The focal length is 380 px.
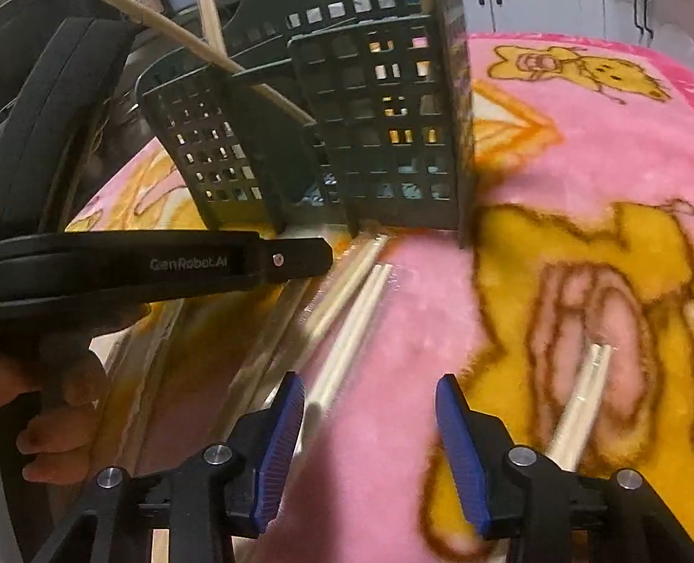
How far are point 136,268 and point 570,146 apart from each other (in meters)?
0.253

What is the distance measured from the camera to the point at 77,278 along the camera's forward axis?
76mm

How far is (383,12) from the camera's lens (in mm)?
165

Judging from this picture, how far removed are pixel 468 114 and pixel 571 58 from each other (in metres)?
0.335

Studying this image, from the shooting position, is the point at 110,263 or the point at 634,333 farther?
the point at 634,333

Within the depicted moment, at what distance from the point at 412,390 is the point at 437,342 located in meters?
0.023

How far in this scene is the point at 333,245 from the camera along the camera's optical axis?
20.0cm

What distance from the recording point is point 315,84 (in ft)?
0.467

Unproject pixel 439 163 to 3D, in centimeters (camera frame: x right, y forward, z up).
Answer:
(4.0, 15.3, 5.1)

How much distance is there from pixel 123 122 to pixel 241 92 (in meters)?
0.979

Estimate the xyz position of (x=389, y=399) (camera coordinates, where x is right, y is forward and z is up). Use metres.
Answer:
(0.015, 0.133, -0.044)

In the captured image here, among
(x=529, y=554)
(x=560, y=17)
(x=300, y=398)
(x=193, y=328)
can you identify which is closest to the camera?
(x=529, y=554)

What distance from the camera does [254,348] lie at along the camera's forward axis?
0.544 ft

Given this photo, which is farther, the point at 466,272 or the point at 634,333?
the point at 466,272

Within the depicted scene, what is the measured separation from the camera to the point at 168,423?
5.93 inches

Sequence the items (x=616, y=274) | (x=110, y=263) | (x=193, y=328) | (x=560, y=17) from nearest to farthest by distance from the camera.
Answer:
(x=110, y=263) < (x=616, y=274) < (x=193, y=328) < (x=560, y=17)

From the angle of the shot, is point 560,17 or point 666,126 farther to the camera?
point 560,17

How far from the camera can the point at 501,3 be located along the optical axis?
944 mm

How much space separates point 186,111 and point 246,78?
51mm

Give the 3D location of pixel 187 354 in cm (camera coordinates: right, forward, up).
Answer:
(-8.2, 17.6, -3.7)

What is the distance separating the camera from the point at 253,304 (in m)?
0.186

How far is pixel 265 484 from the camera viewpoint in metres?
0.069

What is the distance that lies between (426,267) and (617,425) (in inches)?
4.30
